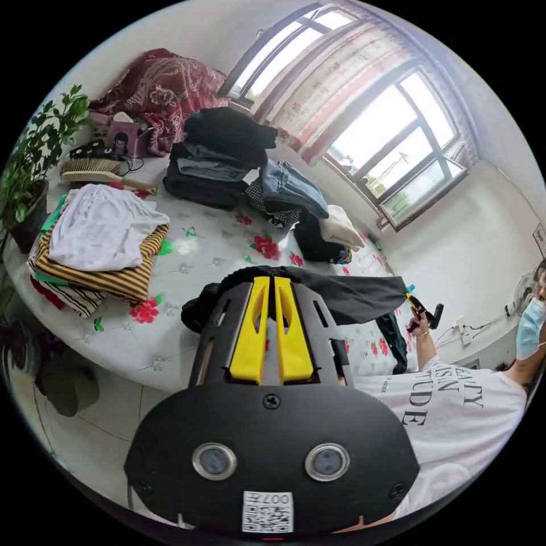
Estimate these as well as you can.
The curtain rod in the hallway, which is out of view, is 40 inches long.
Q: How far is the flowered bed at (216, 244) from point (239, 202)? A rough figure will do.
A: 11 inches
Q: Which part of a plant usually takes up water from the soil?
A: The roots
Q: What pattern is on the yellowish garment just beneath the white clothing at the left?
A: Dark stripes
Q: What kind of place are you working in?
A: I'm in a bright room in what looks like a home, with white walls and windows.
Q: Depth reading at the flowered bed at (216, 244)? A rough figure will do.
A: 23 inches
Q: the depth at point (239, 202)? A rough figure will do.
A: 28 inches
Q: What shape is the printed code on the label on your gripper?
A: The printed code is square.
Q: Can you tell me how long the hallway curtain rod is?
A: 40 inches
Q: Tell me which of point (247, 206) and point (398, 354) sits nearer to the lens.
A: point (247, 206)
